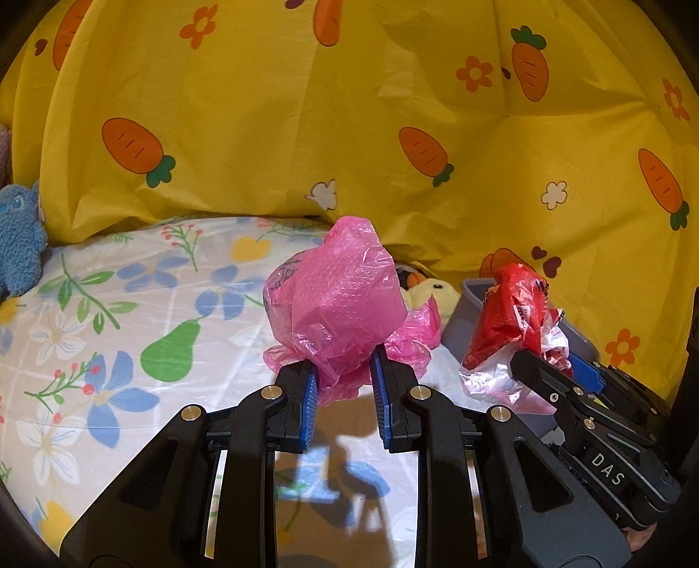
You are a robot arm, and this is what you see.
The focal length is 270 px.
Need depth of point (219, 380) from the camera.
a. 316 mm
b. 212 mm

b

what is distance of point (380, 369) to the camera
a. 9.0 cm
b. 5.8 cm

a

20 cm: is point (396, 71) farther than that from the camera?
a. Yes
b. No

a

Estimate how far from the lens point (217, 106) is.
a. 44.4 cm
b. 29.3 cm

b

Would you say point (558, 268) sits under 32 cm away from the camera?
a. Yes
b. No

b

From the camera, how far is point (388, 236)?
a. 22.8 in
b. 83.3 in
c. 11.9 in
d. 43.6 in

a

